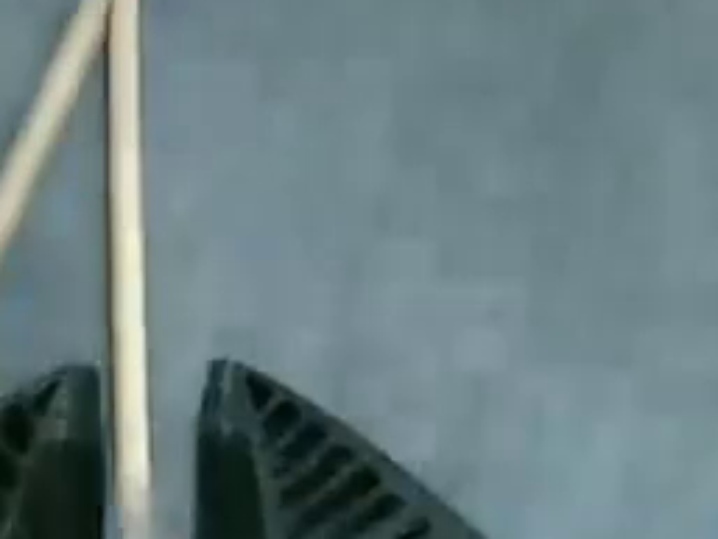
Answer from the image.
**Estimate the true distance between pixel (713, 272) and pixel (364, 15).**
0.092 m.

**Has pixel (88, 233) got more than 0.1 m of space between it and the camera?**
Yep.

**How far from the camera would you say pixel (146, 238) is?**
0.250 m.

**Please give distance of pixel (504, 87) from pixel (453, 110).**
0.014 m.

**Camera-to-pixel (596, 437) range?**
0.259 m.

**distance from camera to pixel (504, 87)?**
0.283 m.

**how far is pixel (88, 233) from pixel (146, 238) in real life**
0.012 m.

